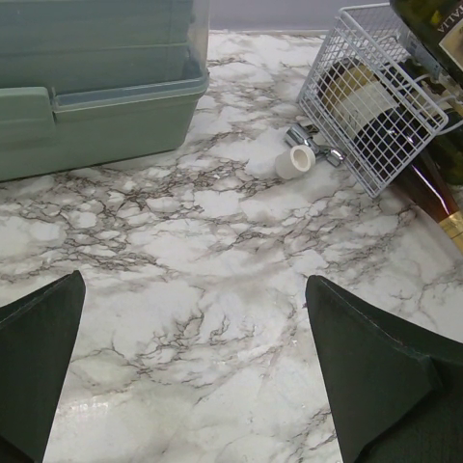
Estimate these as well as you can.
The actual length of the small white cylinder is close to 51 mm.
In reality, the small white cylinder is 33 mm wide.
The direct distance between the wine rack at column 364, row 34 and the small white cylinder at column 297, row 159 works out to 167 mm.
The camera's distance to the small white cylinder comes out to 478 mm.
